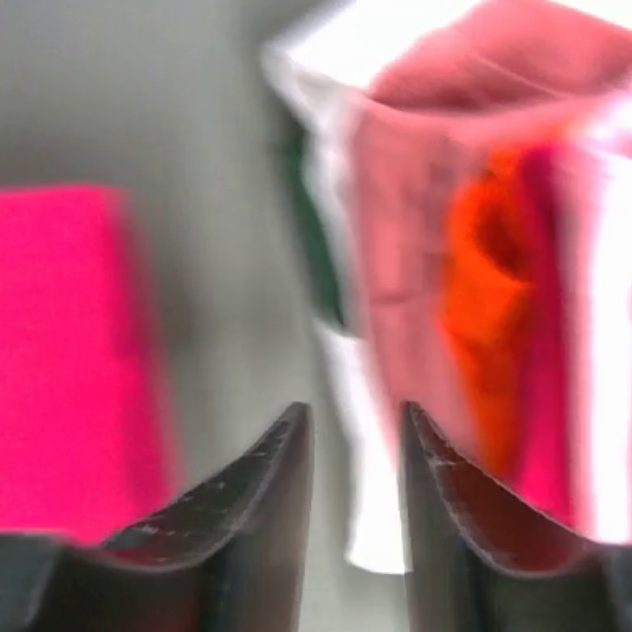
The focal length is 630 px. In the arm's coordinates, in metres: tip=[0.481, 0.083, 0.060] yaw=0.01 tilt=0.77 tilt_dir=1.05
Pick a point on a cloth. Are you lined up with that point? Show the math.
Cloth: at (8, 402)
Spot straight below the gripper: (292, 363)
Gap right in the image ≈ -0.070 m
Gap up in the image ≈ 0.013 m (as if seen from straight overhead; perspective puts the point's pixel below the landing spot)
Image right, in the arm's axes = (cos(yaw), sin(yaw)) = (cos(0.01), sin(0.01)) = (1.000, 0.010)
Image up, in the arm's axes = (-sin(yaw), cos(yaw)) = (-0.010, 1.000)
Move = gap right × image right + gap up × image up = -0.070 × (1.000, 0.010) + 0.013 × (-0.010, 1.000) = (-0.070, 0.012) m
Goal = tip + move = (0.481, 0.083) + (-0.070, 0.012) = (0.411, 0.095) m
Length of the move = √((-0.070)² + 0.012²) = 0.071 m
Lined up (within 0.02 m)? 0.071 ≥ 0.02, so no
